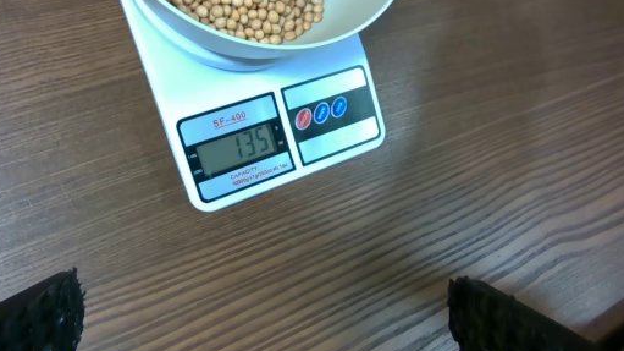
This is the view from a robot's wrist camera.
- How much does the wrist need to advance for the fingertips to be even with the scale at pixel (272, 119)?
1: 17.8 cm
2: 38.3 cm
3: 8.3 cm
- 1: 17.8 cm
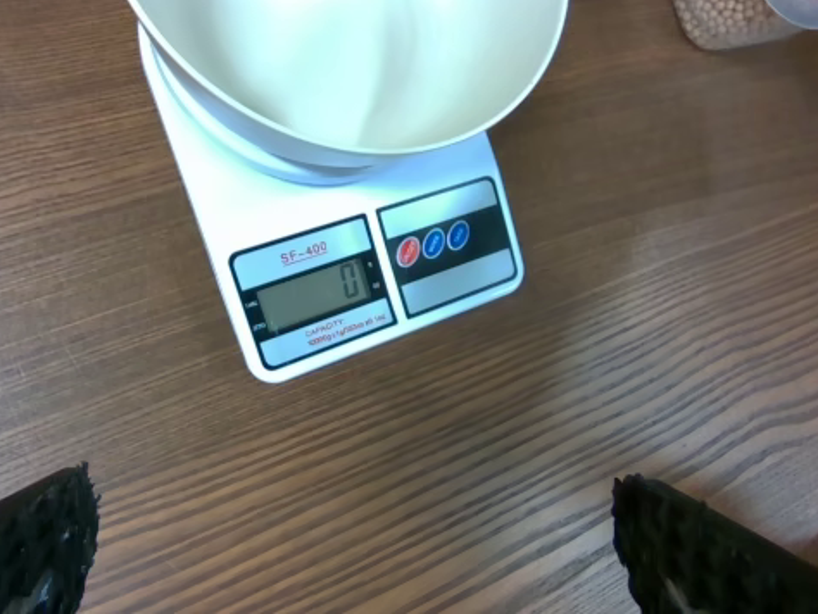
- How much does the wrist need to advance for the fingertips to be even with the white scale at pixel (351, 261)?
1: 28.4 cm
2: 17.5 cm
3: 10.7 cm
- 2: 17.5 cm
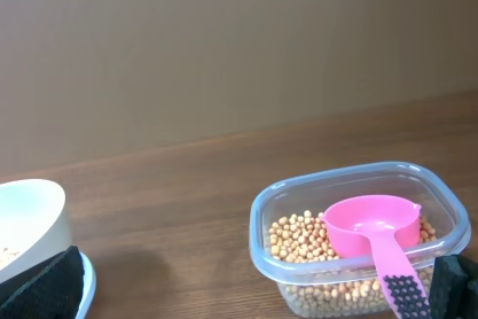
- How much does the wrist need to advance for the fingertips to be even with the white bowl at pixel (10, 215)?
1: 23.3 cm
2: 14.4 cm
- 1: 23.3 cm
